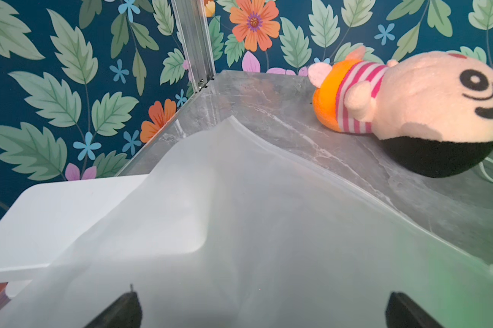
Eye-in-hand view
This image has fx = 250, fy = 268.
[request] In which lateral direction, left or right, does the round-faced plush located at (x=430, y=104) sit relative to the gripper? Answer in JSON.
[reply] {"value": "right"}
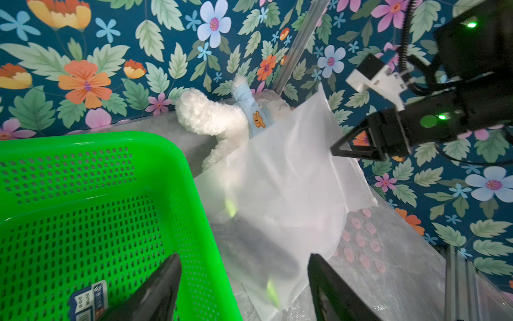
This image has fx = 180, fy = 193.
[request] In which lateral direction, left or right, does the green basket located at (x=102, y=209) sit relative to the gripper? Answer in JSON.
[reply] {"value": "left"}
